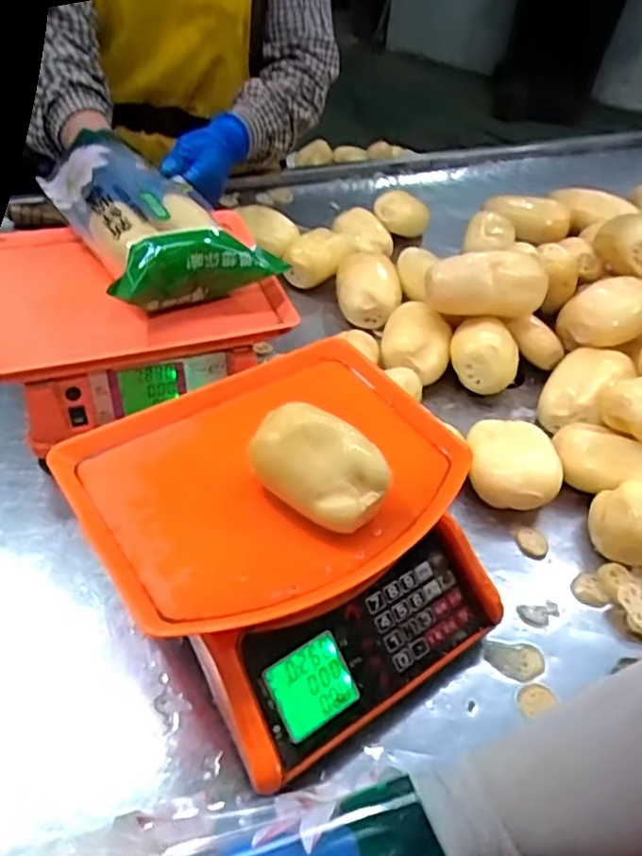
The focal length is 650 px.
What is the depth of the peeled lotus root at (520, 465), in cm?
65.7
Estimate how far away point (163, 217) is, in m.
0.641
